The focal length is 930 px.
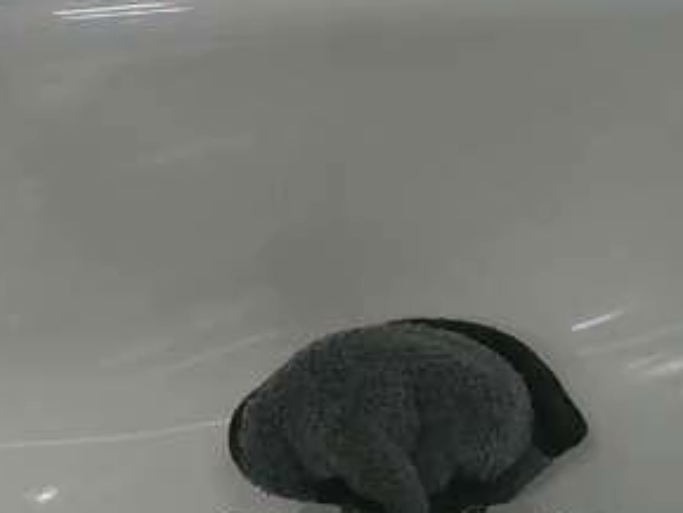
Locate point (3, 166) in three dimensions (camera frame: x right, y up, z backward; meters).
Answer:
(-0.076, 0.020, -0.210)

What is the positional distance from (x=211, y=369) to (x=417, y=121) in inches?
3.05

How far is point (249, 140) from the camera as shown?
8.16 inches

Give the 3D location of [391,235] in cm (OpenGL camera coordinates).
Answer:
(1.2, 0.5, -21.6)

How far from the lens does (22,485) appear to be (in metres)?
0.226

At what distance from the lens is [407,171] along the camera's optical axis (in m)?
0.210

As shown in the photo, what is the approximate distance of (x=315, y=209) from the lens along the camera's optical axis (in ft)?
0.702

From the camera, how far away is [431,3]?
7.58 inches

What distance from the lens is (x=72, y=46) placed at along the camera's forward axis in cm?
19.8

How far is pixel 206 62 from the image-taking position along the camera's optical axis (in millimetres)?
199

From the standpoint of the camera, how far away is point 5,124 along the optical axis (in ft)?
0.673

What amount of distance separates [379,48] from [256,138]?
0.034m

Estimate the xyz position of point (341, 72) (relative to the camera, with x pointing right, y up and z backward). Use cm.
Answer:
(0.0, 3.9, -19.9)

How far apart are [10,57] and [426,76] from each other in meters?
0.089

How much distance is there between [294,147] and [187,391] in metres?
0.065

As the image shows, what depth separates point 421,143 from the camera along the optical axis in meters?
0.208

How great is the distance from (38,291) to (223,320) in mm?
46

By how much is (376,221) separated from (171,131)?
5.1 cm
